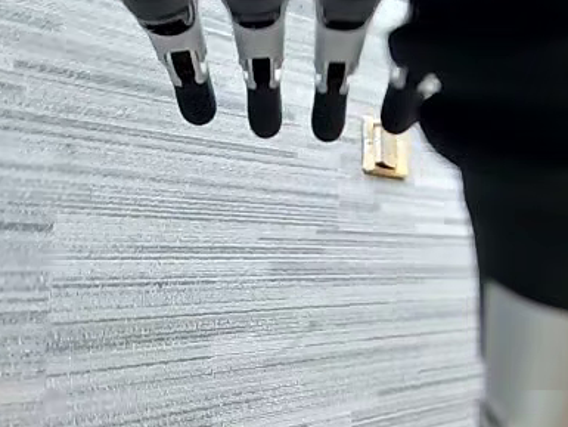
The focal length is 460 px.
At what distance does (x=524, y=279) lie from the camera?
2.38 inches

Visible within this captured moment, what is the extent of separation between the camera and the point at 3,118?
1.905 feet

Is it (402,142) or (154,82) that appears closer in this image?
(154,82)

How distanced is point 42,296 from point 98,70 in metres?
0.29

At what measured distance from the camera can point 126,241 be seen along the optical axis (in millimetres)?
625

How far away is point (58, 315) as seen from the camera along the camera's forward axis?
1.909 ft

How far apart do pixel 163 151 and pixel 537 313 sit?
0.64 m

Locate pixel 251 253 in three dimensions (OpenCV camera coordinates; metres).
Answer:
(-0.047, 0.060, 0.704)

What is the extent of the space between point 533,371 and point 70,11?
69.1cm

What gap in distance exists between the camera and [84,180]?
610 mm

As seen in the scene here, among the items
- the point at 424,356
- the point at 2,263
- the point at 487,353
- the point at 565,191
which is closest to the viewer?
the point at 565,191

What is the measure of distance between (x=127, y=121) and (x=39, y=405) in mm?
354

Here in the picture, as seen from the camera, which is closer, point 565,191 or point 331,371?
point 565,191

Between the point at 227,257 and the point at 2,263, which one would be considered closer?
the point at 2,263

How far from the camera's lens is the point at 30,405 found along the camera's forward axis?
56.0cm

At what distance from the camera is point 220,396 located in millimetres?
662

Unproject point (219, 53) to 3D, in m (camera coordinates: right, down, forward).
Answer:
(-0.096, -0.240, 0.707)

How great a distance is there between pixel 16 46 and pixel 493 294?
666 mm

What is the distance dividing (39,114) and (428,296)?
0.68m

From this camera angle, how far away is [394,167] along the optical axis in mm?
836

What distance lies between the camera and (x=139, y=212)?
63.6 centimetres

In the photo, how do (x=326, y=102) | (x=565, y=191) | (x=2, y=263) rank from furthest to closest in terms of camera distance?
1. (x=2, y=263)
2. (x=326, y=102)
3. (x=565, y=191)

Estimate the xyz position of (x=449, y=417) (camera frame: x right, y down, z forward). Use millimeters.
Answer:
(311, 383, 848)
